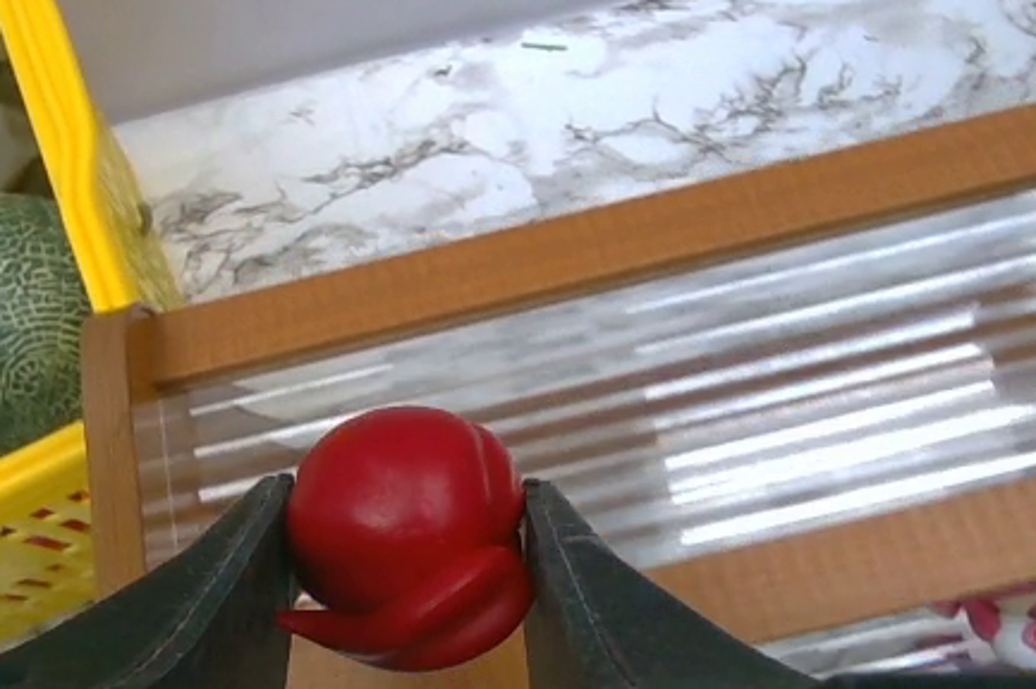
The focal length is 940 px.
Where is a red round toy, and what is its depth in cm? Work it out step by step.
Pixel: (403, 568)
Edges: (405, 407), (405, 671)
Size in pixels = 671 - 407 = 264 px
Actual size: about 3.5 cm
Depth = focal length * actual size / size in pixels = 940 * 3.5 / 264 = 12.5 cm
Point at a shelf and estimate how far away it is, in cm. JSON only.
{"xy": [757, 228], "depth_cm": 21.6}
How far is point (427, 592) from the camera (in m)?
0.12
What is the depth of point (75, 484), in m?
0.29
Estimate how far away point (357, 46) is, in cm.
59.7
